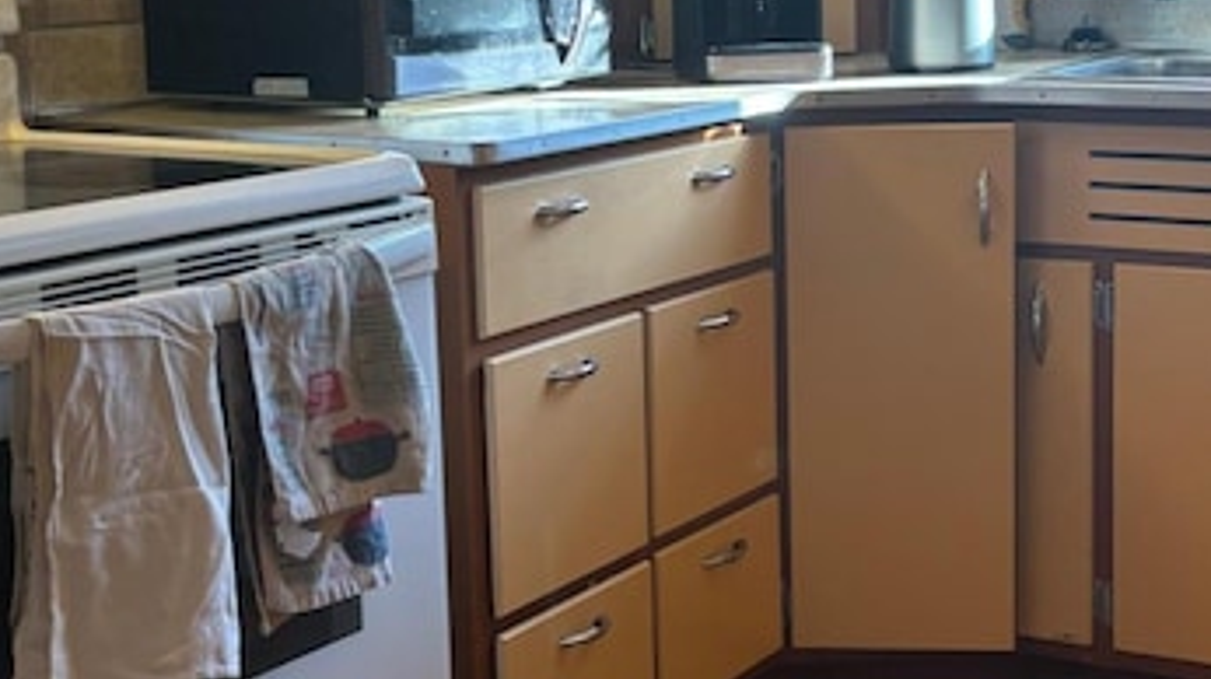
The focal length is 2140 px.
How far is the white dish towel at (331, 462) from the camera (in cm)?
203.1
